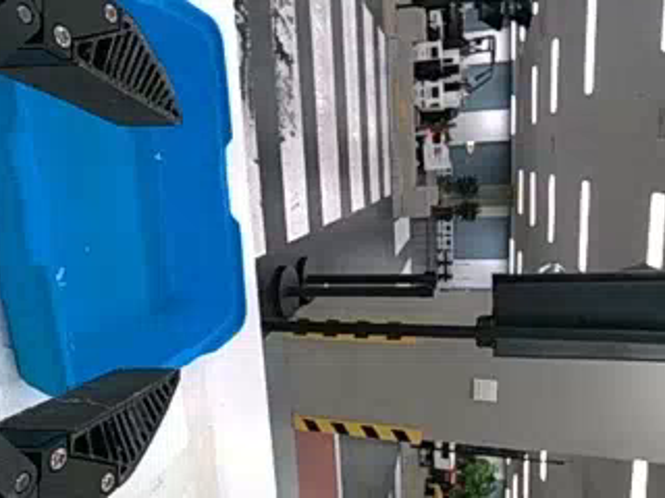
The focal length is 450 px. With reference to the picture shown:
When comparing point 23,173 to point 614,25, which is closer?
point 23,173

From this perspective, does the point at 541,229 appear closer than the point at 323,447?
No

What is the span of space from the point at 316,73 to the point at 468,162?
9852mm

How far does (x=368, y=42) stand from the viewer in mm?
5051

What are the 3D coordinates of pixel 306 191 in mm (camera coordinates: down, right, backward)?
(-399, -181, -3145)

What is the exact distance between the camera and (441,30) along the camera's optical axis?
863.7cm

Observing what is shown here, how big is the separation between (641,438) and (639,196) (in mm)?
2753

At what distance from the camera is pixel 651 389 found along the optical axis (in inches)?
87.97

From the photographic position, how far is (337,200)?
3864mm

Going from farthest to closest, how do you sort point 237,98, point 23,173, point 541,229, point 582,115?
1. point 541,229
2. point 582,115
3. point 237,98
4. point 23,173

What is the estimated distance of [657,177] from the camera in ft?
12.50

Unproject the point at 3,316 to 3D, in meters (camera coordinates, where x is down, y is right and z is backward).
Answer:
(0.046, -0.226, -0.310)

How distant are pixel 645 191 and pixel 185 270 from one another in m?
4.72

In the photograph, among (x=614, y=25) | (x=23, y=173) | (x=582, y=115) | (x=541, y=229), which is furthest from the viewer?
(x=541, y=229)

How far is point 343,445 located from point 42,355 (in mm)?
4081

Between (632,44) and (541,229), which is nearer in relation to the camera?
(632,44)

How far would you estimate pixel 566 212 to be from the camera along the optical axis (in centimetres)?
678.1

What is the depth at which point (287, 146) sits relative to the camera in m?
2.81

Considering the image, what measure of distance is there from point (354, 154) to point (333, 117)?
73.1 centimetres

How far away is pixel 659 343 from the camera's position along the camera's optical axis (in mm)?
1510

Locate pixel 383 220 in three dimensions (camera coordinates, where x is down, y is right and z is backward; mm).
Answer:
(-375, 678, -5992)

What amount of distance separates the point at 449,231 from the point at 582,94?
22.455 ft

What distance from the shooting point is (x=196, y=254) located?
1.580ft
